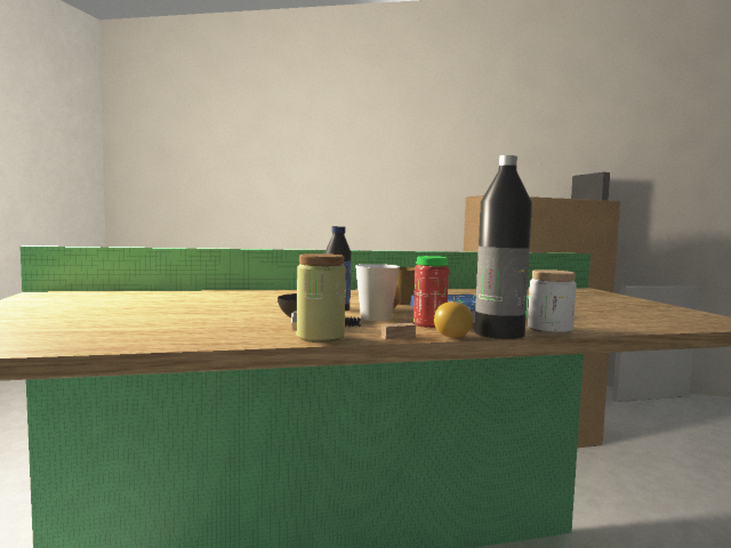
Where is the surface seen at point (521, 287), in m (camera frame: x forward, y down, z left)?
(0.875, 0.022, -0.266)

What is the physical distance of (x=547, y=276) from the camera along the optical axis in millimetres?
918

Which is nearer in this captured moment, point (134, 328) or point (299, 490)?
point (134, 328)

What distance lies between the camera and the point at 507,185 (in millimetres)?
866

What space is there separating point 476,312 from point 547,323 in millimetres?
132

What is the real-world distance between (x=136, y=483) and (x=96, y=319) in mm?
650

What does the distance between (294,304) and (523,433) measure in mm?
1054

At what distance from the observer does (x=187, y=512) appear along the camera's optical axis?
145.0 cm

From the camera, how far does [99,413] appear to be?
1.374 m

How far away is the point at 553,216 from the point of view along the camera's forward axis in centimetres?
225.2

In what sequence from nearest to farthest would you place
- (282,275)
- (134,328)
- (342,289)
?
(342,289) → (134,328) → (282,275)

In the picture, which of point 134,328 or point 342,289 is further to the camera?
point 134,328

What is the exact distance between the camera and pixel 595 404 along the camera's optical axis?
240.5cm

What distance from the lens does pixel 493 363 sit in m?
1.610

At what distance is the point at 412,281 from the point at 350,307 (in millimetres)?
169

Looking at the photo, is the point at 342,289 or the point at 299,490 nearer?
the point at 342,289

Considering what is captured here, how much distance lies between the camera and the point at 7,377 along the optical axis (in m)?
0.711

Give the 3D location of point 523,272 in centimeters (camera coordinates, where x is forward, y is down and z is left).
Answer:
(87.5, -0.3, -27.0)

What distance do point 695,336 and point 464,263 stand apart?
696 millimetres

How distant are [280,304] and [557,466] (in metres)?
1.221

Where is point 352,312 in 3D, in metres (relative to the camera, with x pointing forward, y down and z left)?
(1.106, 0.081, 0.026)

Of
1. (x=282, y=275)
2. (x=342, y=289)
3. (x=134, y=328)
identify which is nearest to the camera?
(x=342, y=289)

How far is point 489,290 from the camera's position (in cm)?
88.1
